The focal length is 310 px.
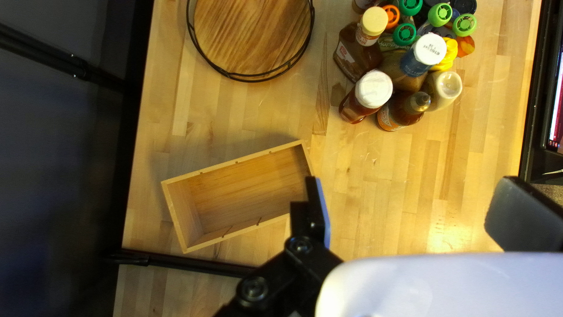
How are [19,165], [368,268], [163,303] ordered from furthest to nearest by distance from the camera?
[163,303]
[19,165]
[368,268]

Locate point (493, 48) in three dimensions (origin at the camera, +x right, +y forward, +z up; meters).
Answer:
(0.420, 0.605, 0.228)

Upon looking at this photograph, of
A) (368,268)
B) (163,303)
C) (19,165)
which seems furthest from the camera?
(163,303)

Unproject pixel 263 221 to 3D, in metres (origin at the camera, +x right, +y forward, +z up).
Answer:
(-0.029, 0.549, -0.101)

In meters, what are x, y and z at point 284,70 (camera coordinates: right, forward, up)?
(0.010, 0.604, 0.184)

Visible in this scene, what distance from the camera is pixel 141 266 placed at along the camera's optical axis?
623 mm

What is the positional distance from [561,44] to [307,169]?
0.534m

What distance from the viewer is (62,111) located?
630mm

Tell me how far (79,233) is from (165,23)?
0.508 m

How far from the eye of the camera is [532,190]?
0.424 ft

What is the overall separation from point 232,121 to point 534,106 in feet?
1.950

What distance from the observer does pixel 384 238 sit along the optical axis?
611 millimetres

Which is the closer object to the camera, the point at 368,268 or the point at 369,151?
the point at 368,268

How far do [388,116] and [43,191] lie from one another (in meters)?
0.666

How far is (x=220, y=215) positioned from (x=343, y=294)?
563mm

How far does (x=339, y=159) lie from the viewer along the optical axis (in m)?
0.614

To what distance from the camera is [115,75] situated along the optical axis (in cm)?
78.8

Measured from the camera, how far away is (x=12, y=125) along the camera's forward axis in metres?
0.526

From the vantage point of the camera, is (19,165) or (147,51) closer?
(19,165)

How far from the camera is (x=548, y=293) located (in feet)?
0.228

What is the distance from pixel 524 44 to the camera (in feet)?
1.977

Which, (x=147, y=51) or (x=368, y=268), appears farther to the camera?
(x=147, y=51)

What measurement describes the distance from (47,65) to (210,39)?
1.018ft
